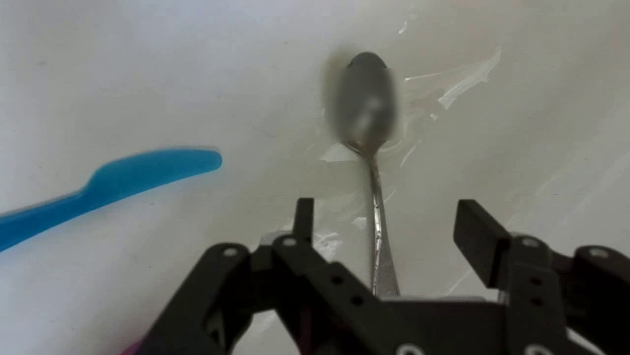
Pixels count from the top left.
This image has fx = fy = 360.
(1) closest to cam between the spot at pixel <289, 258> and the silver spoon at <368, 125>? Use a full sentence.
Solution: Of the silver spoon at <368, 125> and the spot at pixel <289, 258>, the one nearer the lens is the spot at pixel <289, 258>.
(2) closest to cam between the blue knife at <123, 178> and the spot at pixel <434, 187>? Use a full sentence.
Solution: Of the spot at pixel <434, 187> and the blue knife at <123, 178>, the one nearer the lens is the blue knife at <123, 178>.
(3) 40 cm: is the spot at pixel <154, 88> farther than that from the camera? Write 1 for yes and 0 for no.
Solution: 0
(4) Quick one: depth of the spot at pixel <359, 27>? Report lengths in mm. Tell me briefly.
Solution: The spot at pixel <359, 27> sits 234 mm from the camera.
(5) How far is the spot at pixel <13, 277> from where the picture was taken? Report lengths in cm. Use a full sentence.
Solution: From the lens, the spot at pixel <13, 277> is about 21.5 cm away.
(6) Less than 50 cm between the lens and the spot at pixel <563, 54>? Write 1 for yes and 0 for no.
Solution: 1
